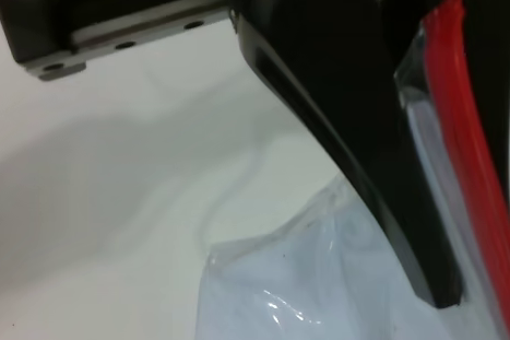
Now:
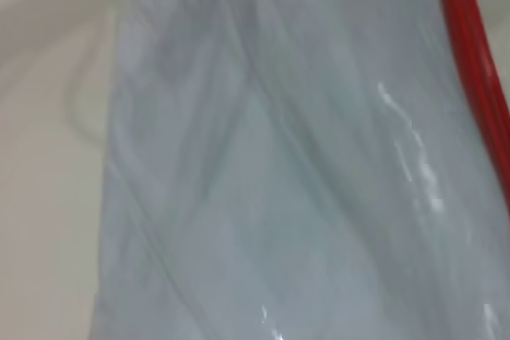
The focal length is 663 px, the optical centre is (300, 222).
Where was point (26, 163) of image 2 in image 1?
[195, 249]
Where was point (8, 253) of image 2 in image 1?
out of view
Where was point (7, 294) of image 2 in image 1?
out of view
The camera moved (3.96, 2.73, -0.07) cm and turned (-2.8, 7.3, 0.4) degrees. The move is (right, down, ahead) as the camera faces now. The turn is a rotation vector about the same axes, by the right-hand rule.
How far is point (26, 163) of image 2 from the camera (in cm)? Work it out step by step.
In image 1: (195, 249)
Lens distortion: small
Corrected for the turn = (195, 249) rotated by (2.8, -7.3, -0.4) degrees = (106, 218)
Shift in x = 106 − 26 = 80 px
Pixels from centre = 106 − 300 = -194 px
Depth = (focal length × move right − pixels from centre × move ahead) / shift = (663 × 3.96 − (-194) × (-0.07)) / 80 = (2625.48 − 13.58) / 80 = 2611.9 / 80 = 32.6 cm
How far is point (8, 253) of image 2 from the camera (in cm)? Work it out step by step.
In image 1: out of view, so can't triangulate
Estimated depth ≈ 31.0 cm
